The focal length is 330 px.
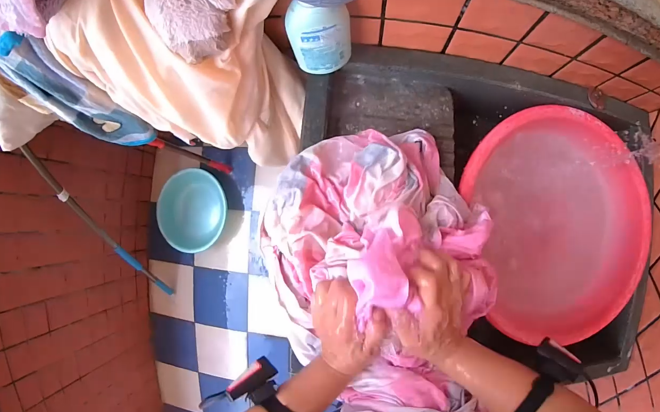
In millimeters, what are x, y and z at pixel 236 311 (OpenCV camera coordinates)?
(-386, 425, 1246)

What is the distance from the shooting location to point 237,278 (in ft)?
3.96

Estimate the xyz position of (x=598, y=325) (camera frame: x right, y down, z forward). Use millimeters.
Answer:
(506, 228, 432)

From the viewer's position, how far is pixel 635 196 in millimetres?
427

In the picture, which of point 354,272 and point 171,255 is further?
point 171,255

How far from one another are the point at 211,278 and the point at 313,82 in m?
1.02

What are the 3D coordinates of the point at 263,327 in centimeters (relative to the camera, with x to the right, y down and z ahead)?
(-27.3, 47.9, 121.9)

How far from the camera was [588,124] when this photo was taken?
1.475ft

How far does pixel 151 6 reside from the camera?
0.825ft

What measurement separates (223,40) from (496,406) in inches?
20.12

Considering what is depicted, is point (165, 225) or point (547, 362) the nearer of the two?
point (547, 362)

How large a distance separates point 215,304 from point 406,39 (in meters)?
1.17

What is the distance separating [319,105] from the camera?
18.74 inches

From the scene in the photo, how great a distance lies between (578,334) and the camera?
44.2 cm

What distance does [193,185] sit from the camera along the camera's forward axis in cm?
118.8

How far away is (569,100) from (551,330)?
423mm

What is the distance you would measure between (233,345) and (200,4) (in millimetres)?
1841

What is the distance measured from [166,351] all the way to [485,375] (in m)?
1.32

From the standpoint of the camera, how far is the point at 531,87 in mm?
456

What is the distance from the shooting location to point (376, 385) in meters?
0.36

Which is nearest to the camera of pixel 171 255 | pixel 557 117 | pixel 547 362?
pixel 547 362

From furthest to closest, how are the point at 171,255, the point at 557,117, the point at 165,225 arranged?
the point at 171,255, the point at 165,225, the point at 557,117
